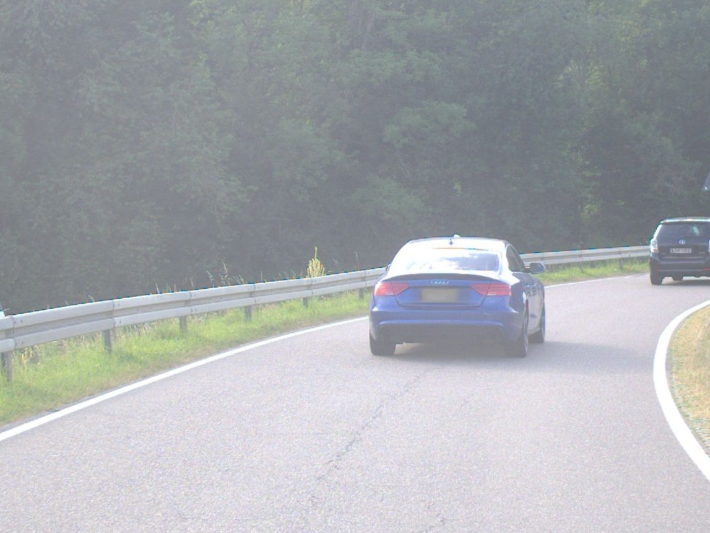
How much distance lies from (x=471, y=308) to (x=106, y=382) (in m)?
4.88

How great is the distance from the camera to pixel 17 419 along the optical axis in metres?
16.6

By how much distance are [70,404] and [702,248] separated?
109 feet

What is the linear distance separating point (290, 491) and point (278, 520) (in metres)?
1.34

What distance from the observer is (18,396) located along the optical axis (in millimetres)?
17864

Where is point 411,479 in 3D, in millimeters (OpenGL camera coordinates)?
(346, -1291, -12960)

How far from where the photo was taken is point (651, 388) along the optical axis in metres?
20.2

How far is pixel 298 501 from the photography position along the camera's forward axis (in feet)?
39.0

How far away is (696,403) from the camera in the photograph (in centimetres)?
1850

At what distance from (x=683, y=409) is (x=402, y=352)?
6.60 meters

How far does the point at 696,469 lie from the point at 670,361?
1034 centimetres

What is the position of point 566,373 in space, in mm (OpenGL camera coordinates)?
(2200, -1100, -22016)

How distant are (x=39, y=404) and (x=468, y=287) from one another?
22.2 feet

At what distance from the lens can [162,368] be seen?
2193 centimetres

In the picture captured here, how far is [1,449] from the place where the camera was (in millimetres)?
14546

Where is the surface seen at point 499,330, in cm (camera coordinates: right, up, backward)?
(157, -69, -2310)

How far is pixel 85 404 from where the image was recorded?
18.2 m

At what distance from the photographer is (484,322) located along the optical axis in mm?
23069
